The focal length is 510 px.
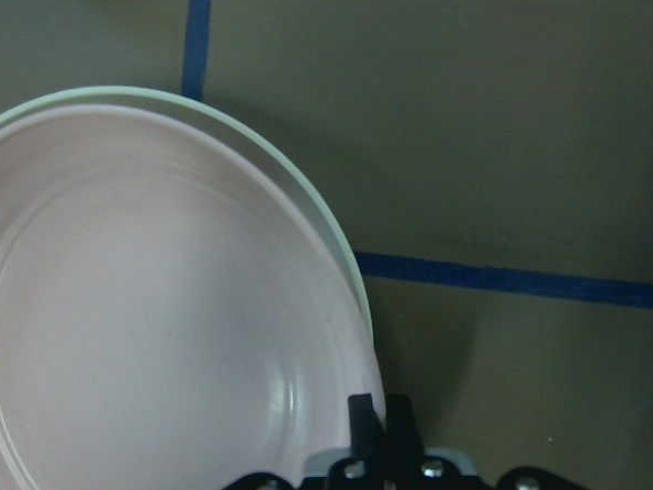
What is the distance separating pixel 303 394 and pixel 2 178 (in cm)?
13.8

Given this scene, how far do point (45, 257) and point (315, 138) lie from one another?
11.7cm

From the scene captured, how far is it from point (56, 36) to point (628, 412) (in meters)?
0.28

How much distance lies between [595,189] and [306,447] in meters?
0.15

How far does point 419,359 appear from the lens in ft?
0.70

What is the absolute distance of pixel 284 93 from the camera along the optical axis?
20.6cm

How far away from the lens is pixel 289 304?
191mm

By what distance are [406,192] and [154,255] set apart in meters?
0.10

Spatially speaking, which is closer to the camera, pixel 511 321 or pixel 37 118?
pixel 37 118

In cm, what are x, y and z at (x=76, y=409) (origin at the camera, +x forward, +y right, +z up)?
(21.5, -10.3, -6.8)

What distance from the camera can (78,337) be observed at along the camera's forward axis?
8.31 inches

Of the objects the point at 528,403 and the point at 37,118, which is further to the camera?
the point at 528,403

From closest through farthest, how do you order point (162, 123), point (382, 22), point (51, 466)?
point (162, 123) → point (382, 22) → point (51, 466)

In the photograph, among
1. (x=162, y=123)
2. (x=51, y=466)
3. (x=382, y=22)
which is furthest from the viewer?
(x=51, y=466)

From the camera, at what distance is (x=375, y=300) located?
0.21 m

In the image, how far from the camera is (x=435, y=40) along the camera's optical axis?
0.642 feet

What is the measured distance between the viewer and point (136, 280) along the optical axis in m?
0.20

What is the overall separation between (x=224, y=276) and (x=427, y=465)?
109 millimetres

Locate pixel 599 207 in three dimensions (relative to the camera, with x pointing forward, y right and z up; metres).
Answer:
(0.197, 0.107, 0.015)

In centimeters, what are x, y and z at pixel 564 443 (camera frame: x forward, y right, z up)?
(21.0, 9.9, -8.2)

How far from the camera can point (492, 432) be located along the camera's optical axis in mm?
213

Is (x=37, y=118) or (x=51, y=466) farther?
(x=51, y=466)

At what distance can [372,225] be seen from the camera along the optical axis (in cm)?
20.8
